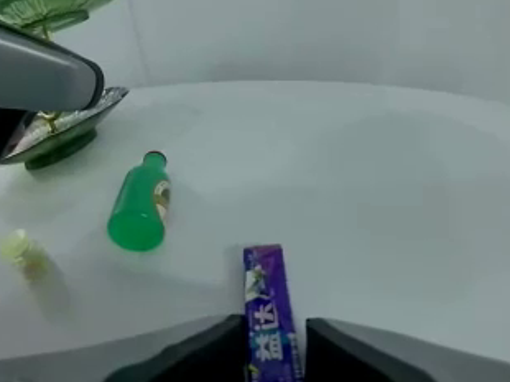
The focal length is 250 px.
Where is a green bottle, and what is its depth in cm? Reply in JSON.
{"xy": [139, 208], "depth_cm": 13.9}
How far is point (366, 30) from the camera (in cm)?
46.5
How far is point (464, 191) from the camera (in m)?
0.17
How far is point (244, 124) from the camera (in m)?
0.30
